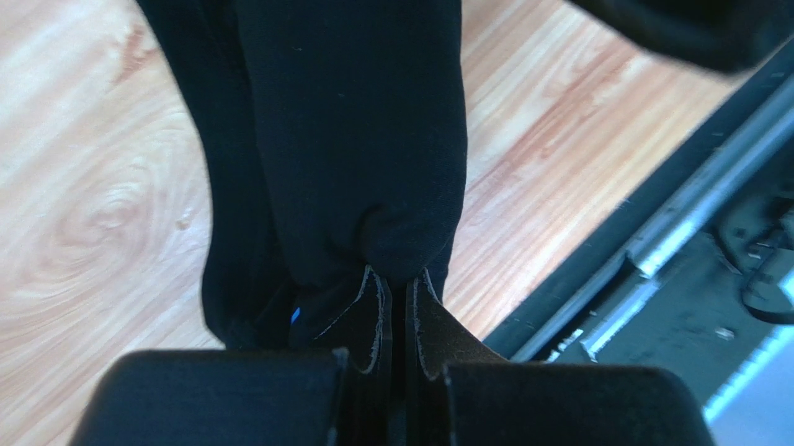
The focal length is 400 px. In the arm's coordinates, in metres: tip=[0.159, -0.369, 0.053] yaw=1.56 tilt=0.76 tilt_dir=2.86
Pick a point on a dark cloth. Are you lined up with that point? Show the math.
Dark cloth: at (321, 82)
Where the gripper would land, going straight down: (378, 253)
Error right in the image ≈ -0.028 m
Error up in the image ≈ 0.067 m
Image right, in the arm's axes = (cos(yaw), sin(yaw)) = (cos(1.56), sin(1.56)) = (0.011, 1.000)
Image up, in the arm's axes = (-sin(yaw), cos(yaw)) = (-1.000, 0.011)
Move = error right × image right + error up × image up = -0.028 × (0.011, 1.000) + 0.067 × (-1.000, 0.011) = (-0.067, -0.027) m
New position = tip + move = (0.159, -0.369) + (-0.067, -0.027) = (0.092, -0.396) m
Length of the move = √((-0.067)² + (-0.027)²) = 0.072 m
Lined up (within 0.02 m)? 0.072 ≥ 0.02, so no
